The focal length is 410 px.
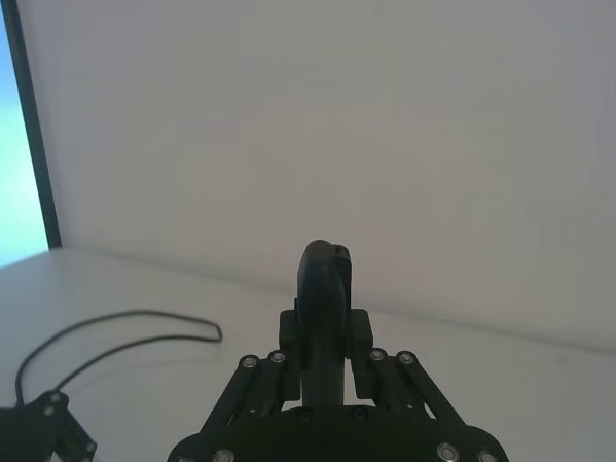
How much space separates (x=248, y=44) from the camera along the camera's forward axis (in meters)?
0.564

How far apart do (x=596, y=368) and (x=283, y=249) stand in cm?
44.6

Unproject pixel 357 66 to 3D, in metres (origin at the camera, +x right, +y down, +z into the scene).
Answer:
(0.064, -0.213, 0.526)

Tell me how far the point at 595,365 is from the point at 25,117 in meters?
0.972

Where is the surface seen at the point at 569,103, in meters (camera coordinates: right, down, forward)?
(0.299, -0.146, 0.465)

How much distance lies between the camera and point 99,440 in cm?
38.1

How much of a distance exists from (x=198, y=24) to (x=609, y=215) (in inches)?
23.43

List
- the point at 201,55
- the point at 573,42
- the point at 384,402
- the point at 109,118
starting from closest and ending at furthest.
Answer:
the point at 384,402
the point at 573,42
the point at 201,55
the point at 109,118

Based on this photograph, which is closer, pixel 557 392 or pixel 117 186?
pixel 557 392

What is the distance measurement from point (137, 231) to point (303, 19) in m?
0.463

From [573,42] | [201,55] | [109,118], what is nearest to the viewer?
[573,42]

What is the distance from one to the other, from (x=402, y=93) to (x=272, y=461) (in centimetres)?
49.7

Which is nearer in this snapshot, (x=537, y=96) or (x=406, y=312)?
(x=537, y=96)

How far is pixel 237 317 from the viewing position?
22.53 inches

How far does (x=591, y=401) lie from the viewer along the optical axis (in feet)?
1.463

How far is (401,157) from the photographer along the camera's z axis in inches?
21.42

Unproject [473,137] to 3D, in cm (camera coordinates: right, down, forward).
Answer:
(20.6, -11.7, 50.8)

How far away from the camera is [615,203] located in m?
0.482

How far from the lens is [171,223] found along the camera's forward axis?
706mm

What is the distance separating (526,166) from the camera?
499mm

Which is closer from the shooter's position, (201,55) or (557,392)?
(557,392)

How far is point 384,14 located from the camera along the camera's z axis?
497 millimetres

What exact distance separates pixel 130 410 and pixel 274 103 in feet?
1.396
